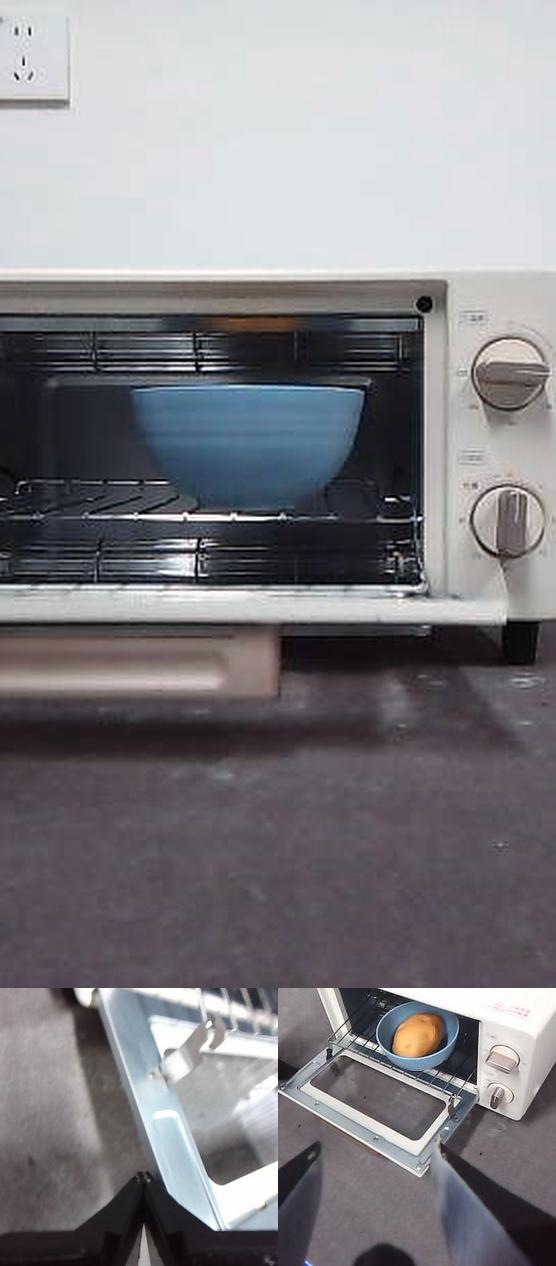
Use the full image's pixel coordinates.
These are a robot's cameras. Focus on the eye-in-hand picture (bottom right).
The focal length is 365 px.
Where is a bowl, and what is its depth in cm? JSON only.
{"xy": [389, 1032], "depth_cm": 55.8}
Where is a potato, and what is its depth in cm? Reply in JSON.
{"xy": [419, 1034], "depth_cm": 51.3}
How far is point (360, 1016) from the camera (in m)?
0.672
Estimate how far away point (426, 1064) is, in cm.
50.3
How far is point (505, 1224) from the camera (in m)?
0.079
